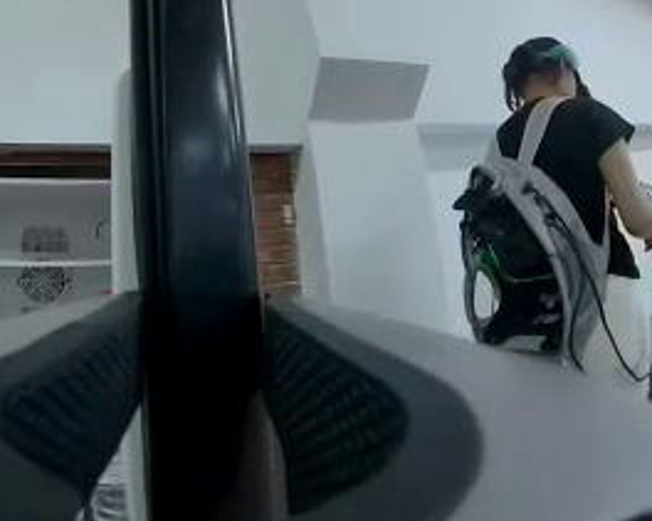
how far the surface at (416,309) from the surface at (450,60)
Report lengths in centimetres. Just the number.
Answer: 100
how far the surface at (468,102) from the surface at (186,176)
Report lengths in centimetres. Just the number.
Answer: 164
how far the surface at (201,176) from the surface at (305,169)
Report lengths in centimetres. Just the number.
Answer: 111
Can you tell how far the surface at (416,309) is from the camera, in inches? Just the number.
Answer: 50
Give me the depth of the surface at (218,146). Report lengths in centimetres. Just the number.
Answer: 10
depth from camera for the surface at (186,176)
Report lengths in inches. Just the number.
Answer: 4
